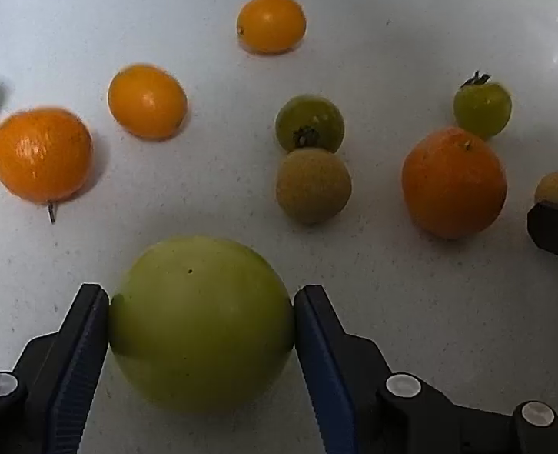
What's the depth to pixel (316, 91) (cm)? ~23 centimetres.
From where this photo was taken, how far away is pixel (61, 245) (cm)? ~17 centimetres.
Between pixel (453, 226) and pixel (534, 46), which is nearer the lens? Pixel (453, 226).
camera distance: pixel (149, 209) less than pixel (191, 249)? No.
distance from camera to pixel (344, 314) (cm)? ~16 centimetres.
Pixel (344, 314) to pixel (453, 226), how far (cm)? ~5 centimetres.
